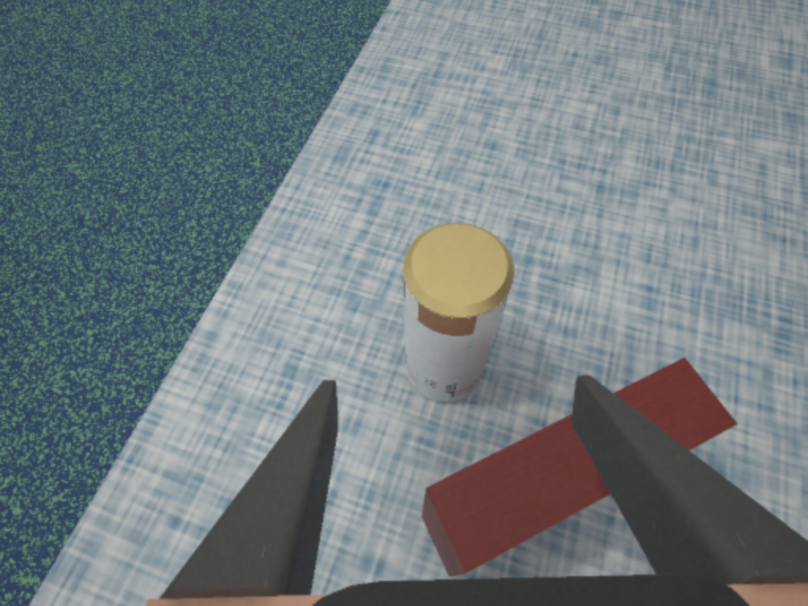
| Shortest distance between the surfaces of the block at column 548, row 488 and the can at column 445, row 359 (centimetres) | 5.3 |
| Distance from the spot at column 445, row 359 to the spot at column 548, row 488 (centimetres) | 8.6 |
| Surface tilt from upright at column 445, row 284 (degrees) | 90 |
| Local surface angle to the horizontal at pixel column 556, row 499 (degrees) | 0 |
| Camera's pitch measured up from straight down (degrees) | 28 |
